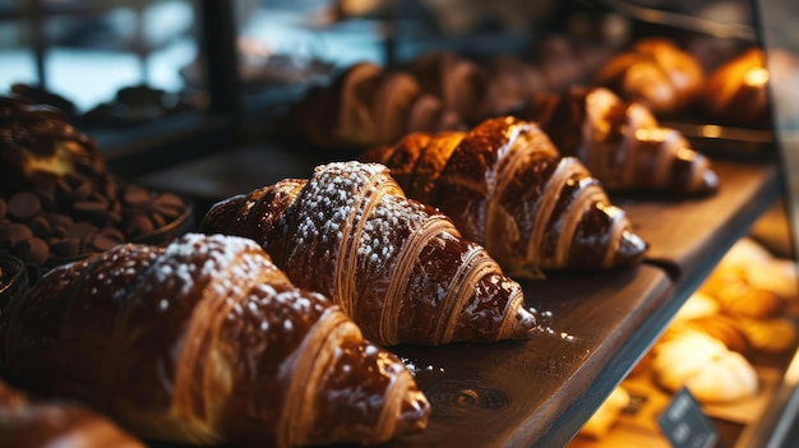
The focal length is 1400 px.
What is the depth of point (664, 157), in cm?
87.5
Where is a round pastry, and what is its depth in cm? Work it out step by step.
Pixel: (654, 75)
Edge pixels: (600, 69), (703, 81)
Apparent size = sqrt((703 - 600)^2 + (81 - 69)^2) = 104 px
Physical size: about 8.1 cm
Depth = focal length * physical size / apparent size = 1400 * 8.1 / 104 = 109.0 cm
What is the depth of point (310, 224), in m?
0.623
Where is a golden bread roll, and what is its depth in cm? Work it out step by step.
Pixel: (702, 368)
Edge pixels: (654, 349), (758, 388)
Apparent size = sqrt((758 - 654)^2 + (388 - 349)^2) = 111 px
Physical size: about 7.2 cm
Depth = focal length * physical size / apparent size = 1400 * 7.2 / 111 = 90.8 cm
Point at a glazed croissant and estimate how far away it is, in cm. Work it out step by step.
Pixel: (379, 257)
Edge pixels: (229, 198), (532, 328)
Apparent size = sqrt((532 - 229)^2 + (328 - 198)^2) = 330 px
Physical size: about 15.0 cm
Depth = focal length * physical size / apparent size = 1400 * 15.0 / 330 = 63.6 cm
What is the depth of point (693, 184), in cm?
89.0
